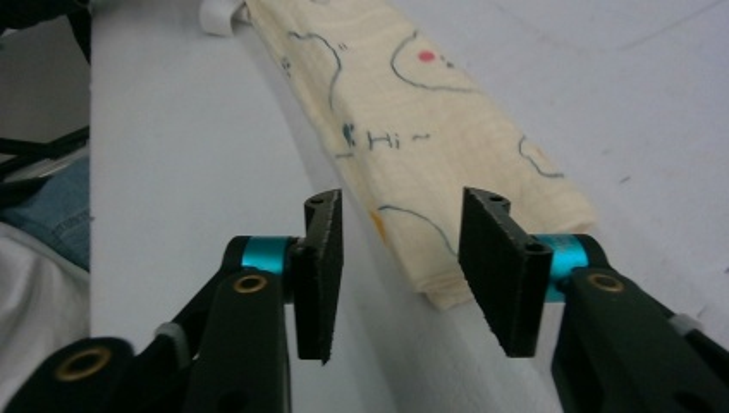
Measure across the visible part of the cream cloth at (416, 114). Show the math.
True size: about 7.5 cm
Endpoints: (337, 165), (470, 80)
Size in pixels = sqrt((470 - 337)^2 + (165 - 80)^2) = 158 px
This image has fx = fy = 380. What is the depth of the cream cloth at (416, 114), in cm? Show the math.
Depth = focal length * true size / size in pixels = 380 * 7.5 / 158 = 18.0 cm
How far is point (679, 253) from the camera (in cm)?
12.3
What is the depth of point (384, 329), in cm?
13.1
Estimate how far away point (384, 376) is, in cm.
12.3
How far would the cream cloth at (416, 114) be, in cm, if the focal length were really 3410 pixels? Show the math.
Depth = focal length * true size / size in pixels = 3410 * 7.5 / 158 = 161.9 cm
